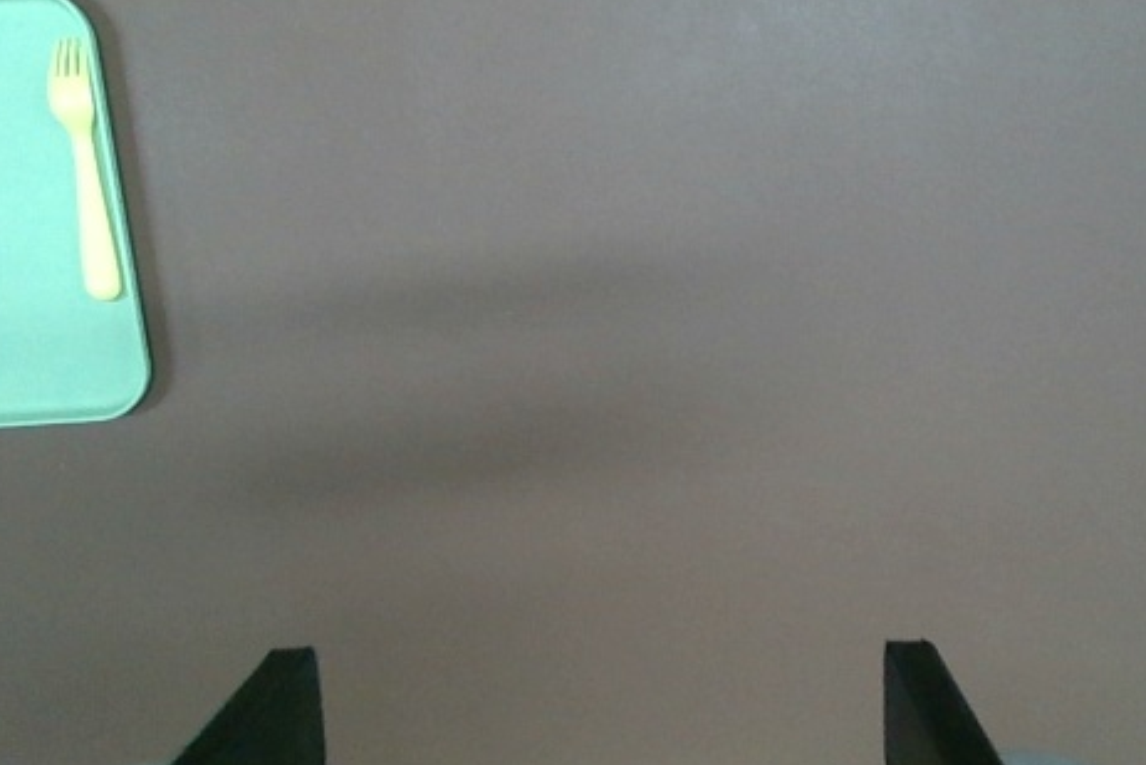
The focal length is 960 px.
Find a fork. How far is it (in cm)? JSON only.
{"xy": [70, 92], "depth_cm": 56.8}
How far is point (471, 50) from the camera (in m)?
0.573
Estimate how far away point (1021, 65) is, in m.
0.573
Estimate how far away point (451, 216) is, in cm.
59.0
